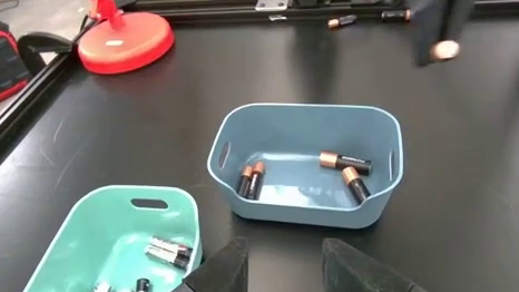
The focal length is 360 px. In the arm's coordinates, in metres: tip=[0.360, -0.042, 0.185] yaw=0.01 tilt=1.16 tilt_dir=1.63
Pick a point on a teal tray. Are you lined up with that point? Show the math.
Teal tray: at (116, 258)
Where the gripper would land if lowered straight down: below the image
Offset right in the image ≈ -0.150 m
Offset up in the image ≈ 0.125 m
Image right, in the arm's axes = (cos(yaw), sin(yaw)) = (cos(0.01), sin(0.01)) = (1.000, 0.010)
Image up, in the arm's axes = (-sin(yaw), cos(yaw)) = (-0.010, 1.000)
Move = offset right × image right + offset up × image up = -0.150 × (1.000, 0.010) + 0.125 × (-0.010, 1.000) = (-0.151, 0.123) m
Target = tip + move = (0.360, -0.042) + (-0.151, 0.123) = (0.209, 0.081) m
Length of the move = √((-0.151)² + 0.123²) = 0.195 m
Lined up (within 0.02 m)? 0.195 ≥ 0.02, so no
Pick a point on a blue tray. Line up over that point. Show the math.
Blue tray: at (305, 163)
Where the gripper would land if lowered straight down: below the image
Offset right in the image ≈ 0.026 m
Offset up in the image ≈ 0.219 m
Image right, in the arm's axes = (cos(yaw), sin(yaw)) = (cos(0.01), sin(0.01)) = (1.000, 0.010)
Image up, in the arm's axes = (-sin(yaw), cos(yaw)) = (-0.010, 1.000)
Move = offset right × image right + offset up × image up = 0.026 × (1.000, 0.010) + 0.219 × (-0.010, 1.000) = (0.024, 0.219) m
Target = tip + move = (0.360, -0.042) + (0.024, 0.219) = (0.384, 0.177) m
Length of the move = √(0.024² + 0.219²) = 0.220 m
Lined up before the move (within 0.02 m)? 0.220 ≥ 0.02, so no
